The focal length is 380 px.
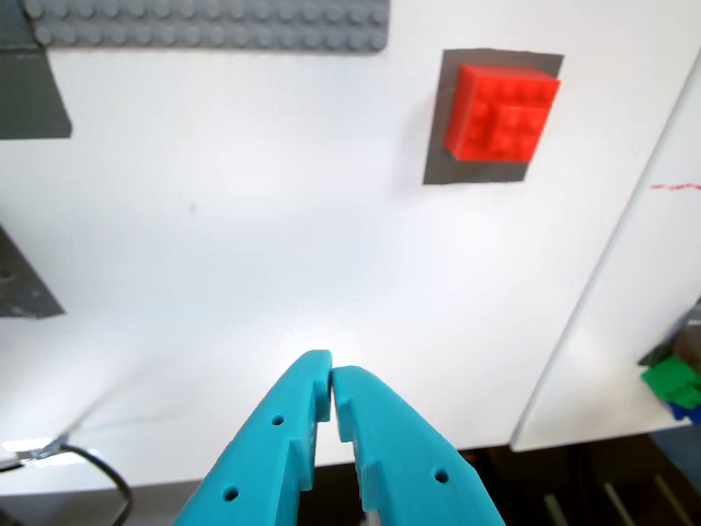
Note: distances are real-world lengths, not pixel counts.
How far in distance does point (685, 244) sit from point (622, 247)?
0.132ft

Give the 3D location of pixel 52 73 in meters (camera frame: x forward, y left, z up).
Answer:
(0.130, 0.104, 0.063)

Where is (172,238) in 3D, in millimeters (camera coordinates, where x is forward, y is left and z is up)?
(172, 82, 9)

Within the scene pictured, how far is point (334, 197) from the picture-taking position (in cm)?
17.1

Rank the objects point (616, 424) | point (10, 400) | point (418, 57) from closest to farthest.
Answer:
point (418, 57) → point (10, 400) → point (616, 424)

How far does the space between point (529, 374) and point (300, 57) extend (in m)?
0.25

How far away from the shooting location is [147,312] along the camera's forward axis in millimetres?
194

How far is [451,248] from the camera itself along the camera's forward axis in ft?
0.65

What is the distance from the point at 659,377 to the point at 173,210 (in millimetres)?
342

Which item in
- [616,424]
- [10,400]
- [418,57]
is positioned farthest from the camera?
[616,424]

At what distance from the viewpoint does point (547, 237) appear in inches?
7.92

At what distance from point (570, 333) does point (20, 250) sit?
11.90 inches

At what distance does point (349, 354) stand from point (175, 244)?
0.388 ft

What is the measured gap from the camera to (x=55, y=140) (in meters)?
0.14

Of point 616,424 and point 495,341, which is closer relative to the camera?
point 495,341

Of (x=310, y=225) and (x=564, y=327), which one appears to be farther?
(x=564, y=327)

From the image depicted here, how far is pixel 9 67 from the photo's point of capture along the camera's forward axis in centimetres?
12.6

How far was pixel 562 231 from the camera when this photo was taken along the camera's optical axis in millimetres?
200

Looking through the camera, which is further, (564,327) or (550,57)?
(564,327)

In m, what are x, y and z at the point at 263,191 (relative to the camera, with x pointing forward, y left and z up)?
(0.165, 0.040, 0.029)

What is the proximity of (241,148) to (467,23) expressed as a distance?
0.315ft

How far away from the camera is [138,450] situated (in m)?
0.26

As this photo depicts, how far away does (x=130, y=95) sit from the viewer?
0.449 ft
